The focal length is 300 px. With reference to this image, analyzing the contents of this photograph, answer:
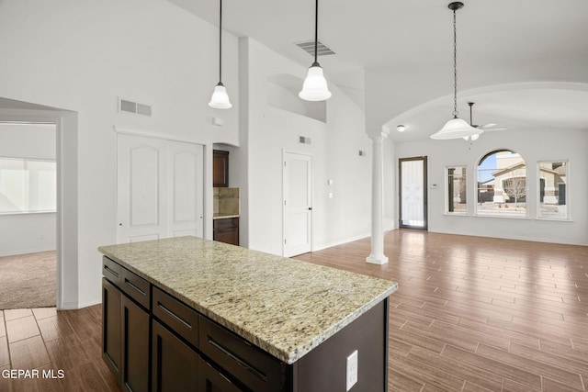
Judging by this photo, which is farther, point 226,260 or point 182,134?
point 182,134

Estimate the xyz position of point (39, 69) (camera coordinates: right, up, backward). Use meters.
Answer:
(-2.71, 1.35, -3.19)

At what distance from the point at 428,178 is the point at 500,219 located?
2339 mm

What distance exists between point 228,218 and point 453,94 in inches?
165

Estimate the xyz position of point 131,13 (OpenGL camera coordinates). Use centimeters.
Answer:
(-210, 237, -389)

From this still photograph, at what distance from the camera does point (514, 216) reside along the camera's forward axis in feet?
27.5

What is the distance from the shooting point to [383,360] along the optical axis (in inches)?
56.6

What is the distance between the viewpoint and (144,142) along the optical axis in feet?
13.4

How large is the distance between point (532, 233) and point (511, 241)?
0.69m

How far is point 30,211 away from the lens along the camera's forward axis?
6508 mm

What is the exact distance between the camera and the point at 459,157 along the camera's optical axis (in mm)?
9242

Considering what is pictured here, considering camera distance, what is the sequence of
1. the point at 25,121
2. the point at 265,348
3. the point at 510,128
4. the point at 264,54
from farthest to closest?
the point at 510,128 → the point at 264,54 → the point at 25,121 → the point at 265,348

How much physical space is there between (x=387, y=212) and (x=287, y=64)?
6.33m

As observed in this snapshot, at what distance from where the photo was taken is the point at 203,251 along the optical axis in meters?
2.28

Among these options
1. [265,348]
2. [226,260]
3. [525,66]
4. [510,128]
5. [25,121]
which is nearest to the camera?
[265,348]

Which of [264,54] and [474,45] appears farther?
[264,54]

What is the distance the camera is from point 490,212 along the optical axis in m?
8.86

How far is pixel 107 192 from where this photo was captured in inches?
147

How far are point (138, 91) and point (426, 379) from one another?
4.47m

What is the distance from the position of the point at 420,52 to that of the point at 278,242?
13.3ft

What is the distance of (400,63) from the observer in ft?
16.8

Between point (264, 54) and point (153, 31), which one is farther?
point (264, 54)

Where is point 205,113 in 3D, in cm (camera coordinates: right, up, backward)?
(-141, 132, -479)
